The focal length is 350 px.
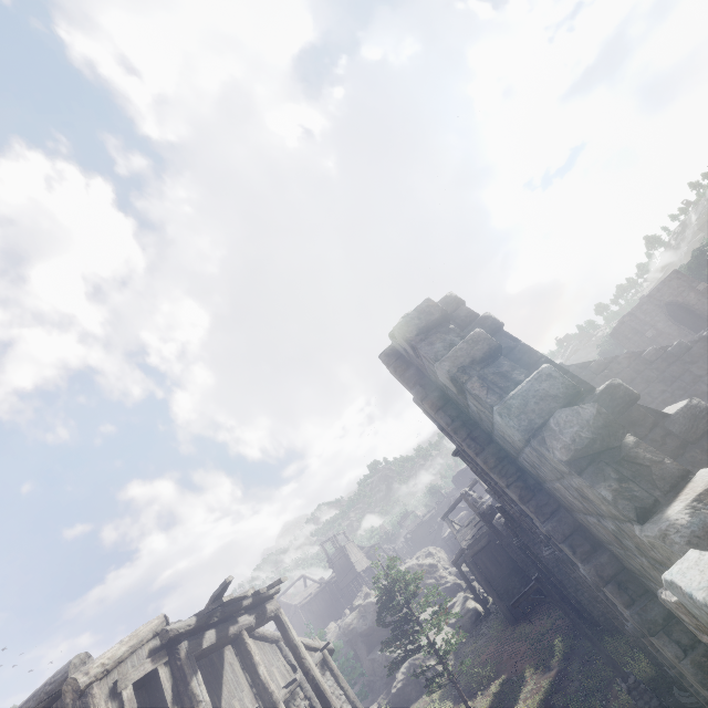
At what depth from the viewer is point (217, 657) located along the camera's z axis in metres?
11.7

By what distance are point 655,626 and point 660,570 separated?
2.23 m

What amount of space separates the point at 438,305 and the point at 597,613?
1969cm

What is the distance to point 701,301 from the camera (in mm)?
28141

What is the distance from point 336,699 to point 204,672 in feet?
22.2

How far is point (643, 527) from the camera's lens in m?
2.69

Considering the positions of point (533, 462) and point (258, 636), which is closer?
point (533, 462)

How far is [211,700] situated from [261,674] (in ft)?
7.70

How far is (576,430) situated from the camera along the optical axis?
122 inches

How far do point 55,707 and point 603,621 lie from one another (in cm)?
2042

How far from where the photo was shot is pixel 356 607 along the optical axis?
36.7 metres

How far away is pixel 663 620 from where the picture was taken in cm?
459

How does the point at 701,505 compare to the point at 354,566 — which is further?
the point at 354,566

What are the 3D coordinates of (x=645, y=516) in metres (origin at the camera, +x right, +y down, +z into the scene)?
(2.28, 1.27, 2.77)

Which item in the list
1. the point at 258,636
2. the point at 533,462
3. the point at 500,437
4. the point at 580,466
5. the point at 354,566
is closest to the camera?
the point at 580,466

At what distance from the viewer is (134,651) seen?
789cm

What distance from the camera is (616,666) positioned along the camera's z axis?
38.6 ft

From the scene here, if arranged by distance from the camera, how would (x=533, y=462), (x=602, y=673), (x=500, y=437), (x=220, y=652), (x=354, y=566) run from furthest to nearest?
(x=354, y=566) > (x=602, y=673) > (x=220, y=652) > (x=500, y=437) > (x=533, y=462)

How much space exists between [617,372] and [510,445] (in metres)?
12.4

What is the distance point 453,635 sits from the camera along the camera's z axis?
20.4m

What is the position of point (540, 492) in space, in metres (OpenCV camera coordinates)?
(2.92, 2.18, 5.55)

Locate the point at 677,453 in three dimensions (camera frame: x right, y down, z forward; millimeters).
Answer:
(4910, 1502, 5371)

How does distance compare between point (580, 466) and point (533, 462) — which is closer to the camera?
point (580, 466)
